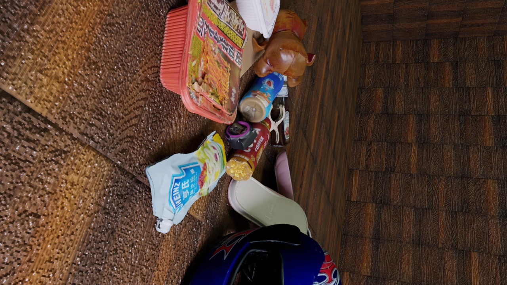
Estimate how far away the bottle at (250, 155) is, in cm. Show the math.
Edges: (266, 117), (235, 179)
Physical size ≈ 14.8 cm
Apparent size = √((266 - 235)² + (179 - 117)²) = 69 px
Focal length ≈ 360 px
Distance from the camera = focal length × physical size / apparent size = 360 × 14.8 / 69 = 77.2 cm
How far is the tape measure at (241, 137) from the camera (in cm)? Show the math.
Edges: (225, 135), (257, 135)
Physical size ≈ 6.2 cm
Apparent size = 257 - 225 = 32 px
Distance from the camera = focal length × physical size / apparent size = 360 × 6.2 / 32 = 69.8 cm
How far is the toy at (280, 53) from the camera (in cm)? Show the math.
Edges: (289, 9), (289, 86)
Physical size ≈ 17.3 cm
Apparent size = 86 - 9 = 77 px
Distance from the camera = focal length × physical size / apparent size = 360 × 17.3 / 77 = 80.9 cm
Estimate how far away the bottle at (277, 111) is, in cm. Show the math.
Edges: (283, 76), (283, 146)
Physical size ≈ 19.1 cm
Apparent size = 146 - 76 = 70 px
Distance from the camera = focal length × physical size / apparent size = 360 × 19.1 / 70 = 98.2 cm
